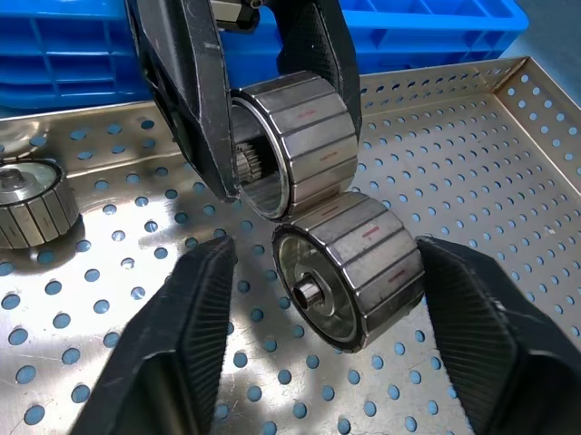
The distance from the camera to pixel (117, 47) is 15.3 cm.
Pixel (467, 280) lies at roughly 7.5 cm from the camera.
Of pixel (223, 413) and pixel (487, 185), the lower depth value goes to pixel (223, 413).
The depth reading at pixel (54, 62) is 15.0 cm.
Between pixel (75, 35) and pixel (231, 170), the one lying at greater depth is pixel (75, 35).
